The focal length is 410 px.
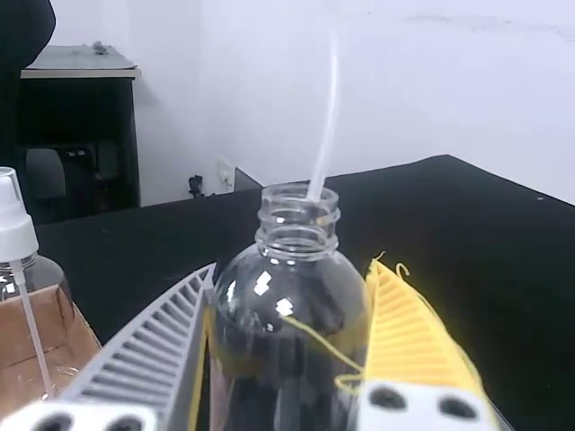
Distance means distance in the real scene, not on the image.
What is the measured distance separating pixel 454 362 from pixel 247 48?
139.5cm

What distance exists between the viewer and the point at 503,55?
703 mm

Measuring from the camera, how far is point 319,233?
110mm

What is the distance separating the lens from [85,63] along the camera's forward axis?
1.445m

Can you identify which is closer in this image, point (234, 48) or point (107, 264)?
point (107, 264)

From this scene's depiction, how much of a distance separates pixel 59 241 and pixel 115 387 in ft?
1.423

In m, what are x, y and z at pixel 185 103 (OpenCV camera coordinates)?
(-0.383, -0.446, 1.702)

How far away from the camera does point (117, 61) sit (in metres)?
1.525

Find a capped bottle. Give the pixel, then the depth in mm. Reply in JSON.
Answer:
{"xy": [18, 256], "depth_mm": 191}

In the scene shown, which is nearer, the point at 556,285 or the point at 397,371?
the point at 397,371

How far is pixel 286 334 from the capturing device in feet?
0.331

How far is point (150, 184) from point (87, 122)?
41.5 cm

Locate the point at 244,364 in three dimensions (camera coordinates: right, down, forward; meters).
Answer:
(-0.009, 0.040, 0.107)

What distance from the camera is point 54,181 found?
89.7 cm

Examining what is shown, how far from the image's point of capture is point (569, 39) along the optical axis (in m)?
0.619

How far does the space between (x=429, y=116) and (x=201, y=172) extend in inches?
47.22

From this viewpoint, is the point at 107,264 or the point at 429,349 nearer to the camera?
the point at 429,349

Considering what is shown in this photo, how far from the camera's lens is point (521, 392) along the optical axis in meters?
0.320
